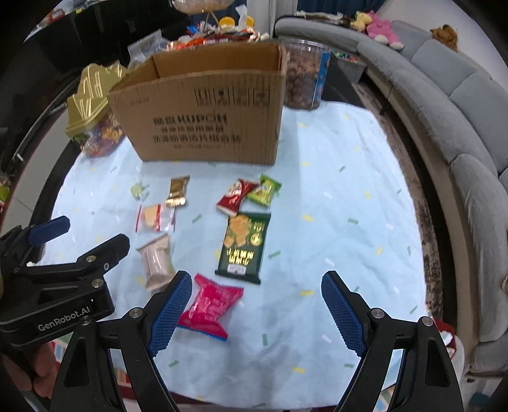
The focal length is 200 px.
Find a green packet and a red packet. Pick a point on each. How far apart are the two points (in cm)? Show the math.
Green packet: pixel (246, 232), depth ≈ 23.3 cm
Red packet: pixel (228, 205), depth ≈ 24.4 cm
Offset in the image plane ≈ 4.1 cm
Depth offset = 24.4 − 23.3 = 1.1 cm
Total distance = √(offset in the image plane² + depth offset²) = √(4.1² + 1.1²) = 4.2 cm
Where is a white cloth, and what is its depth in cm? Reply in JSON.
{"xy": [343, 212], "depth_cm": 25.3}
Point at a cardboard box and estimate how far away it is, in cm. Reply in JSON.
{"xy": [207, 102], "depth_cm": 18.7}
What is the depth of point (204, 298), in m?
0.180
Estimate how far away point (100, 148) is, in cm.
29.7
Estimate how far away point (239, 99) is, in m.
0.183
